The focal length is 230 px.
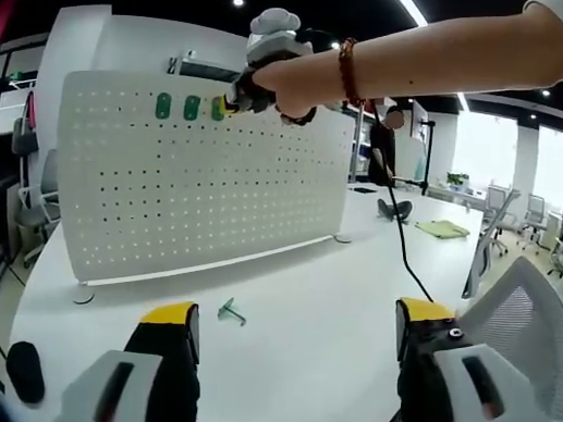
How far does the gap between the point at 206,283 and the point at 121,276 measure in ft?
0.561

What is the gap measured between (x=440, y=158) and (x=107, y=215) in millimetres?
6062

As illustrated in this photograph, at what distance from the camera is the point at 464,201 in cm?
248.2

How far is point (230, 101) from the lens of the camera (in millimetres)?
295

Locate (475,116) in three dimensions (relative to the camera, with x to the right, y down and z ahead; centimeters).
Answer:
(460.3, -217.3, 367.6)

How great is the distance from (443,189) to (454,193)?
0.578 ft

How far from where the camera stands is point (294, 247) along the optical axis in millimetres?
610

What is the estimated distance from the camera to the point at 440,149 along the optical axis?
452.0cm

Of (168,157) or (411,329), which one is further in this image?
(168,157)

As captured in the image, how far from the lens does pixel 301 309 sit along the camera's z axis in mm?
368

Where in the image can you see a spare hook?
(230, 311)

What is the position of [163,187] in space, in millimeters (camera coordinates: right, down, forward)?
(-205, -38, 362)

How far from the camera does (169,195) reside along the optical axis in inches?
14.67

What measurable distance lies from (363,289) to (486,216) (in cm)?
341.0

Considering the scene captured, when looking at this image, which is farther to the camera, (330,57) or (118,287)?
(118,287)

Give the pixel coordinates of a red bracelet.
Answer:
(349, 72)

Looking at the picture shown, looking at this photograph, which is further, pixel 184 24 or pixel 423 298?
pixel 184 24

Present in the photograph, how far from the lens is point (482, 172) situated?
369.5cm

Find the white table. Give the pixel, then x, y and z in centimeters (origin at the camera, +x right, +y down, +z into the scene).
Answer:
[298,311], at (2.8, 17.0, 36.2)

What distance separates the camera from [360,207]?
3.759 ft
